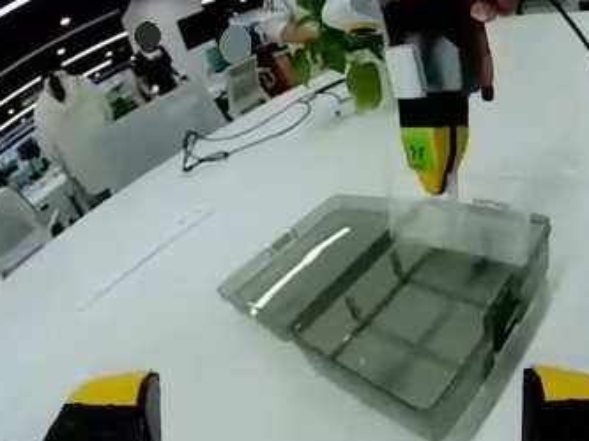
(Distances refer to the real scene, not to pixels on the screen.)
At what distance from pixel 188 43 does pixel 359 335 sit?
12.870 feet

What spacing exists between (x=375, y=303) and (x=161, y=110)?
1148mm

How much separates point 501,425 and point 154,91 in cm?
404.8

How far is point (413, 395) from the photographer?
20.2cm

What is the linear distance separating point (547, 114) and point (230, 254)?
0.48m

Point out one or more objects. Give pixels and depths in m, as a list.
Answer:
- box (382, 301): 0.280 m

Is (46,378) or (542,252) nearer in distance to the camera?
(542,252)

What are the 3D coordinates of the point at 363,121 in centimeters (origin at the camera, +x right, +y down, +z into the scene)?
(13.0, -19.1, 69.2)

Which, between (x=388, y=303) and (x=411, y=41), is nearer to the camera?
(x=411, y=41)

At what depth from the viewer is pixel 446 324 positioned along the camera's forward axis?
9.30 inches

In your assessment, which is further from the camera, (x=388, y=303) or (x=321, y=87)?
(x=321, y=87)

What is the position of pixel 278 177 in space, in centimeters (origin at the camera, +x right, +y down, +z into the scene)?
(-2.6, -6.9, 60.6)

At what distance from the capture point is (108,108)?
206.4 cm

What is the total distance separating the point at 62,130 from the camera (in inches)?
72.68

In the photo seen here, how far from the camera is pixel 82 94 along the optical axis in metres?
1.89

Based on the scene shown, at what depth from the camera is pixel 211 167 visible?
32.53 inches

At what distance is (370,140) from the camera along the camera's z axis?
592 millimetres

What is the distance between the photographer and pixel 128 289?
47.9 cm
